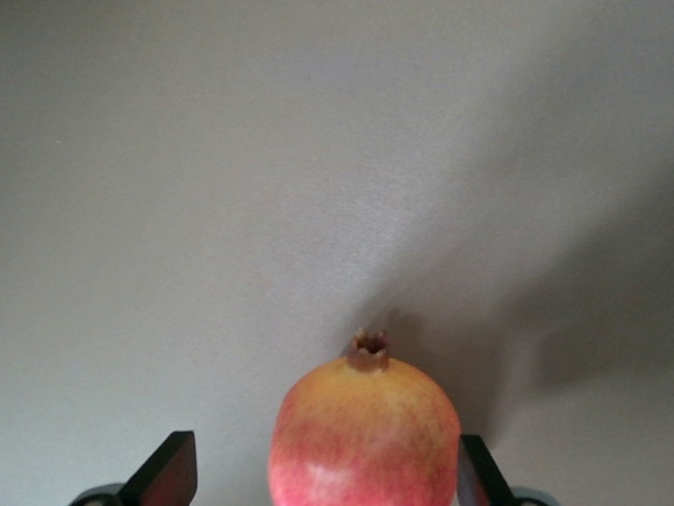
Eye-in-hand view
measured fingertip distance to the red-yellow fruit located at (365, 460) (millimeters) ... 22
